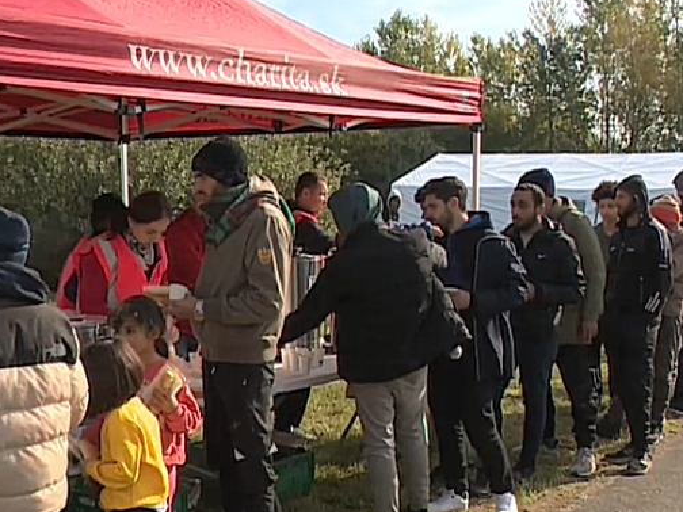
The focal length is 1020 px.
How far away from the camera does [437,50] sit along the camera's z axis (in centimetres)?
4671

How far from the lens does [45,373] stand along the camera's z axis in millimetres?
2902

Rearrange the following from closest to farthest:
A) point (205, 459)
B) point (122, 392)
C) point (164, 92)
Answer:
point (122, 392) → point (164, 92) → point (205, 459)

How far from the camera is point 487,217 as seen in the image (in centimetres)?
548

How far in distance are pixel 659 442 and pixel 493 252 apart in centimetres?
250

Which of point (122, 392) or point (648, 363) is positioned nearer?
point (122, 392)

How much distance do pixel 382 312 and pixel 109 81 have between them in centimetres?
154

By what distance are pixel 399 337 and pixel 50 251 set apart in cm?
1507

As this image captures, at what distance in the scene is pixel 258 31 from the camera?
489 cm

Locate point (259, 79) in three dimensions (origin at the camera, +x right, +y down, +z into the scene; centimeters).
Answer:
(-36, -77, 445)

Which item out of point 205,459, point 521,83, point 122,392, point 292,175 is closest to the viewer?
point 122,392

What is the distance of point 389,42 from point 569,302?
42.8 m

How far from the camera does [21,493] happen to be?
287 centimetres

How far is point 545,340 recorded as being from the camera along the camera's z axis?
585 cm

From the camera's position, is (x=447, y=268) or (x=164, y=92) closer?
(x=164, y=92)

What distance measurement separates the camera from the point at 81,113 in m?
6.93

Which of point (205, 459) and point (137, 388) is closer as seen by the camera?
point (137, 388)

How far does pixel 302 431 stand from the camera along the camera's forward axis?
277 inches

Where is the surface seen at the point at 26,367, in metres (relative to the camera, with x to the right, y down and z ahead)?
(-0.90, 0.32, 2.86)

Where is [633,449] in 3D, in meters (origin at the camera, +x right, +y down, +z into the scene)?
(1.74, 1.16, 6.24)

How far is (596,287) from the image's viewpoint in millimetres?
6153

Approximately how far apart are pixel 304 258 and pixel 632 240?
1.98m

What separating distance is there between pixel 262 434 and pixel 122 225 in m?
1.27
